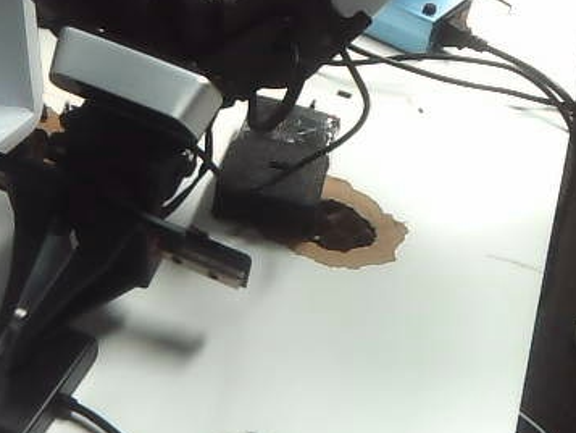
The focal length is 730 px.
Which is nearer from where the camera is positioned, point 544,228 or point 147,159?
point 147,159

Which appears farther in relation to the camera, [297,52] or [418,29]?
[418,29]

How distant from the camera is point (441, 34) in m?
0.691

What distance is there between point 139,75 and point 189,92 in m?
0.023

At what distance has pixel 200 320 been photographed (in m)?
0.410

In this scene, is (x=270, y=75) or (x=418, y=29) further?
(x=418, y=29)

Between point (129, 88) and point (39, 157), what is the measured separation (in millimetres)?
202

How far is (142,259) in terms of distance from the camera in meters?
0.363

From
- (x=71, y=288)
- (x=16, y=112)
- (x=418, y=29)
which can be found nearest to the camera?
(x=71, y=288)

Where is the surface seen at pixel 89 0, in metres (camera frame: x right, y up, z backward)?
(-0.094, 0.102, -0.351)

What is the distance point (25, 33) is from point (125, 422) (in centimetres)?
26.9

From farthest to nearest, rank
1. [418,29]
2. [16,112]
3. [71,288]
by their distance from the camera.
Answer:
[418,29] > [16,112] > [71,288]

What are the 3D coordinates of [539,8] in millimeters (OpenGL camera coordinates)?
(251, 206, -776)

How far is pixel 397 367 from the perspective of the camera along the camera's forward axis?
0.411 metres

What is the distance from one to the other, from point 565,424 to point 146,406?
1053 mm

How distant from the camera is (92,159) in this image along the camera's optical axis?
0.355m

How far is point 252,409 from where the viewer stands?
373 mm

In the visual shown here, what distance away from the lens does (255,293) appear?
16.96 inches

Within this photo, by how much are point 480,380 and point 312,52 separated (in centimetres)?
20.3

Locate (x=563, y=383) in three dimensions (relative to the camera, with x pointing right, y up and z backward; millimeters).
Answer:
(481, -293, -1301)

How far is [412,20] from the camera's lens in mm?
665

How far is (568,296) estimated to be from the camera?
1466mm

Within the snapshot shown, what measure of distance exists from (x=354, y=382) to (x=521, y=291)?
141mm
